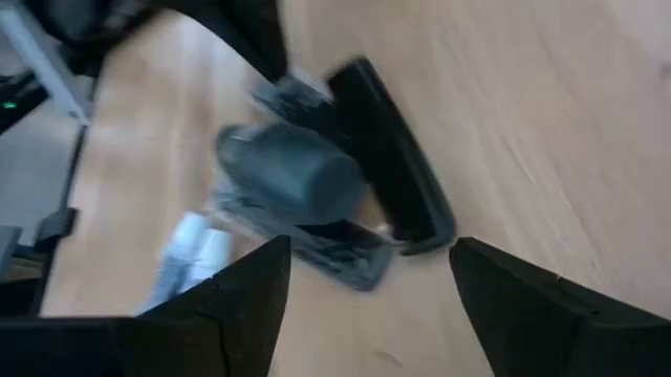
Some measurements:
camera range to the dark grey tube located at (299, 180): 15cm.
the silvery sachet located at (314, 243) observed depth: 17cm.
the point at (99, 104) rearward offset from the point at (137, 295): 16cm.
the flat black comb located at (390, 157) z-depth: 17cm.
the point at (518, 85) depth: 16cm.
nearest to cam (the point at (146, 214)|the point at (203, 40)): The point at (146, 214).
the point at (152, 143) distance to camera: 30cm.
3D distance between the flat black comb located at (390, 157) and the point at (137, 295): 19cm.
